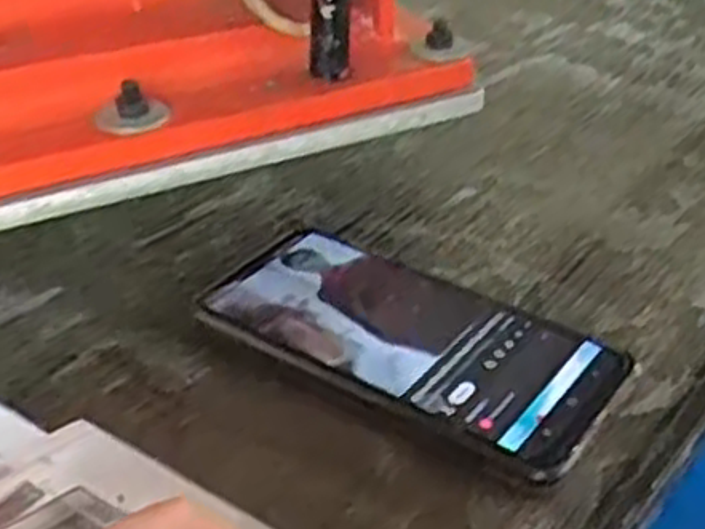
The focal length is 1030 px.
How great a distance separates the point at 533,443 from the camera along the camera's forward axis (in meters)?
0.347

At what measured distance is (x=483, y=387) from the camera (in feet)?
1.209

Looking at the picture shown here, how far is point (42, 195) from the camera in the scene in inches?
16.31

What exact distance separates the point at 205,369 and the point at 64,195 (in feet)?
0.305

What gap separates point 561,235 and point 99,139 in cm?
20.9

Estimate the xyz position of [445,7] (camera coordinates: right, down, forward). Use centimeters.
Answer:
(6.5, -18.1, 72.7)

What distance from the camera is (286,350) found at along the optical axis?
0.392m

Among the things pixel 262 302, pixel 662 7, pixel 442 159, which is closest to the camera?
pixel 262 302

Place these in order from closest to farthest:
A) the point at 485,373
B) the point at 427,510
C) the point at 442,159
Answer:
the point at 427,510, the point at 485,373, the point at 442,159

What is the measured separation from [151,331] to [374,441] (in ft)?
0.372

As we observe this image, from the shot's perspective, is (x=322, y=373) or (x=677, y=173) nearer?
(x=322, y=373)

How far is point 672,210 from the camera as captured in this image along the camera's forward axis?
19.37 inches

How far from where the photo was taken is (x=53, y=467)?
13.32 inches

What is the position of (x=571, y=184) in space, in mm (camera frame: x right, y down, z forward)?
(110, -40, 515)

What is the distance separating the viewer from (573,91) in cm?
60.4

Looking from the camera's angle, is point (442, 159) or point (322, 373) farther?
point (442, 159)

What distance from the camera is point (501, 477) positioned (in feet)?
1.115

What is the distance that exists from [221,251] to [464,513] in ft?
0.617

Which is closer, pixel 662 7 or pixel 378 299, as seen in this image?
pixel 378 299

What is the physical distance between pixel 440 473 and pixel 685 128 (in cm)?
30.1

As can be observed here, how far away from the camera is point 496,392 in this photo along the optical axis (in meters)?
0.366

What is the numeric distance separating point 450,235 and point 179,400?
0.157m

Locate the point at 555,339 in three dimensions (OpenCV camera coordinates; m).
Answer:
(0.077, 0.029, 0.391)
